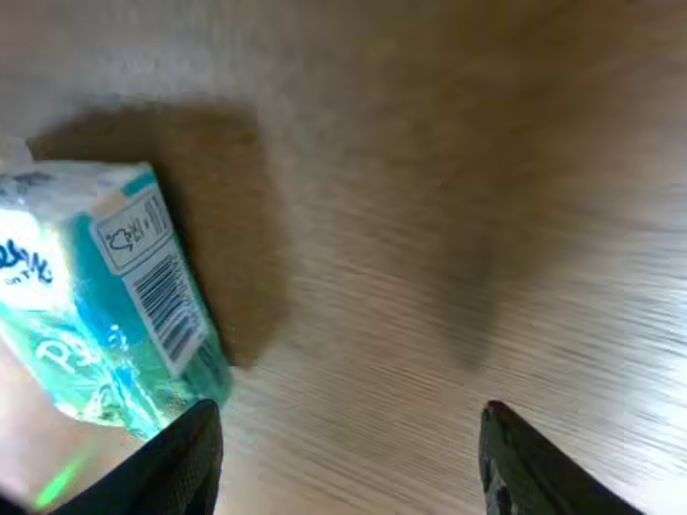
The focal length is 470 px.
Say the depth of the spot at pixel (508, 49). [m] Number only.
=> 0.065
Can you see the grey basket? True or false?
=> false
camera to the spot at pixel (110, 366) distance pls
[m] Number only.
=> 0.105
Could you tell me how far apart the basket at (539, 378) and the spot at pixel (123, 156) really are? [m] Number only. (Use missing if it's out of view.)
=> missing
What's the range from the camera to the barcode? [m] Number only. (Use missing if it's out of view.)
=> 0.114
